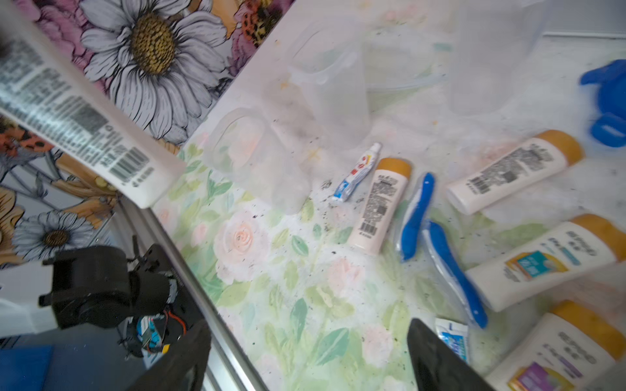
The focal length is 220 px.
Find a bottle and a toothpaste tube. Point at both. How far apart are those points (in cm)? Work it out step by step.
Bottle: pixel (559, 262), depth ~ 19.3 cm
Toothpaste tube: pixel (368, 159), depth ~ 30.6 cm
Difference across the image ~ 17.3 cm
Depth difference = 30.6 - 19.3 = 11.3 cm
Total distance = sqrt(difference across the image**2 + depth difference**2) = sqrt(17.3**2 + 11.3**2) = 20.7 cm
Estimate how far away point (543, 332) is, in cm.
19.0
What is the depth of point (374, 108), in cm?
34.4
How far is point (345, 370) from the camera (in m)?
0.247
